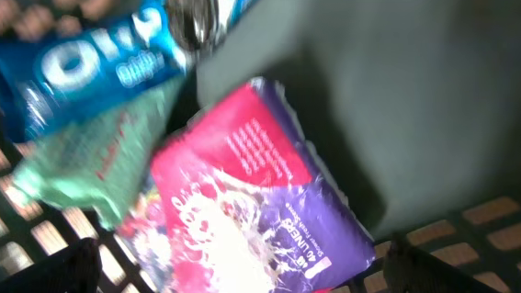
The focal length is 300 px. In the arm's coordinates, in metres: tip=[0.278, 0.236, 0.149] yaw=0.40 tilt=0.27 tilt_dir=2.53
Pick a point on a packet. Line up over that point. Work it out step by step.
Packet: pixel (82, 172)
Where the gripper would land: (257, 186)
Gap right in the picture ≈ -0.105 m
Gap up in the picture ≈ 0.001 m
Picture right, in the arm's axes = (cos(yaw), sin(yaw)) = (cos(0.40), sin(0.40)) = (0.921, 0.389)
Picture up, in the arm's axes = (-sin(yaw), cos(yaw)) = (-0.389, 0.921)
Move = gap right · picture right + gap up · picture up = -0.105 · (0.921, 0.389) + 0.001 · (-0.389, 0.921) = (-0.097, -0.040) m
Goal = tip + move = (0.278, 0.236) + (-0.097, -0.040) = (0.181, 0.196) m
Length of the move = √((-0.097)² + (-0.040)²) = 0.105 m
Lined up to begin with (within 0.02 m)? 0.105 ≥ 0.02, so no
